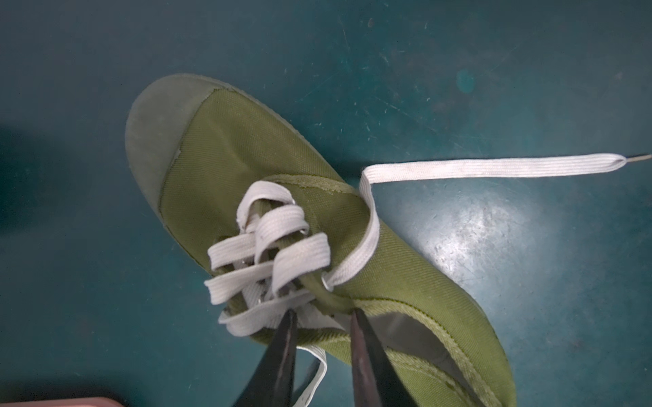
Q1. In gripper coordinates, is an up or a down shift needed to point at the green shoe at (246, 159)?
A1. up

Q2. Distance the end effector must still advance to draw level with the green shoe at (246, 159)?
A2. roughly 7.0 centimeters

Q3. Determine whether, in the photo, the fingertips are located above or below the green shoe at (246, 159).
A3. below

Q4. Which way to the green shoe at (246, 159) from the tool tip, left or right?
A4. left

